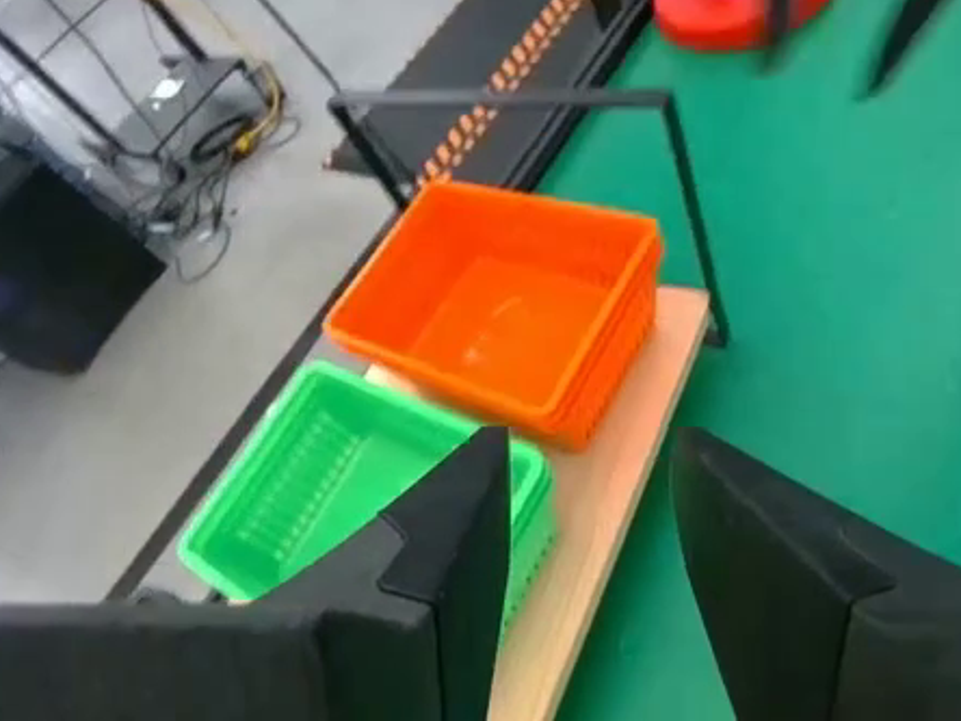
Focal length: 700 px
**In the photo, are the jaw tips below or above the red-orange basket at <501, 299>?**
The jaw tips appear below the red-orange basket at <501, 299> in the photo.

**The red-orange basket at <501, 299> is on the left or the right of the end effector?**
Looks like left.

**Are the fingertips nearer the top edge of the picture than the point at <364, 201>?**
No.

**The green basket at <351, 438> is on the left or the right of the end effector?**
Looks like left.

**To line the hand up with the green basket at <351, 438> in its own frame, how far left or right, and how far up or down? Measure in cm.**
It's 10.9 cm left and 13.1 cm down.

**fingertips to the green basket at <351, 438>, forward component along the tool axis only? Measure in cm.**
25.2 cm in the pointing direction.

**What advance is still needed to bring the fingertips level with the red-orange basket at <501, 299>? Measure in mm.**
310 mm ahead.

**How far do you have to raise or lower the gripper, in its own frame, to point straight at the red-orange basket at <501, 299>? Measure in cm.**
Move 6.8 cm down.

